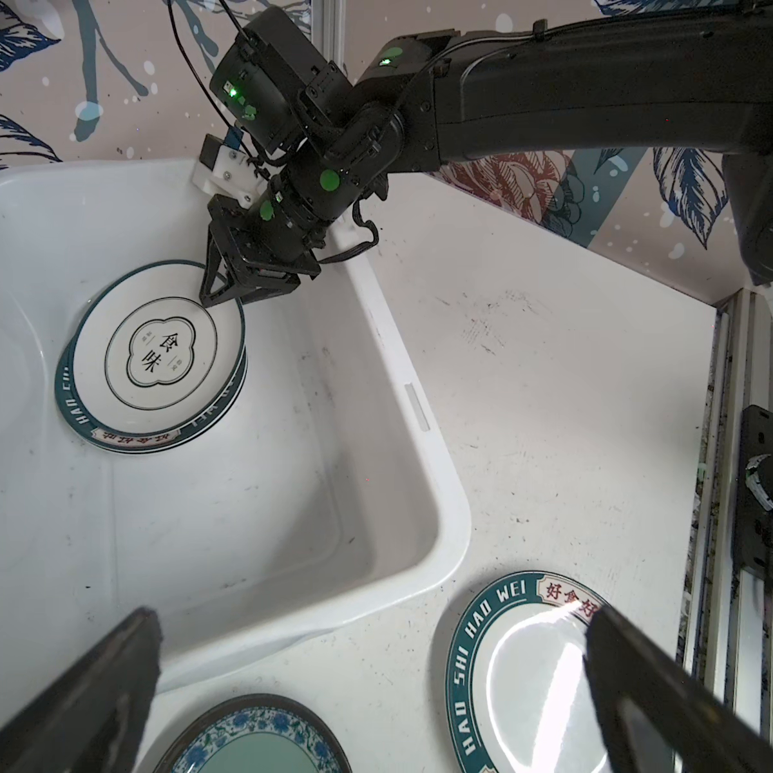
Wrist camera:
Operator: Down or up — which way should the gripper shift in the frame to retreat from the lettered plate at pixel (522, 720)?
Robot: up
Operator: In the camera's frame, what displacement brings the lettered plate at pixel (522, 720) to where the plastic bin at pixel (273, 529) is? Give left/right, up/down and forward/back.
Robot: 8.3 inches left, 4.9 inches up, 2.0 inches forward
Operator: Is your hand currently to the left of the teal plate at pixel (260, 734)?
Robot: no
